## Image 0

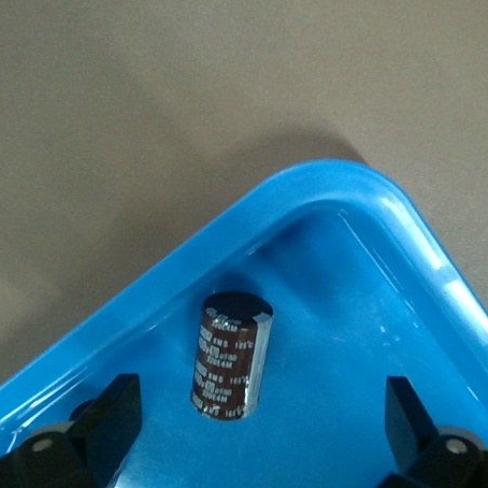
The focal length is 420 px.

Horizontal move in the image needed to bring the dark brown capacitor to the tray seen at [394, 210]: right.
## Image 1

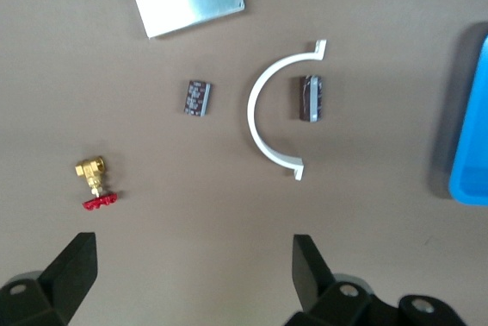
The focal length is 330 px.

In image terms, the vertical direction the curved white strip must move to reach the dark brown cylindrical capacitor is up.
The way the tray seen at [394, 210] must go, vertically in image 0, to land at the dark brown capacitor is down.
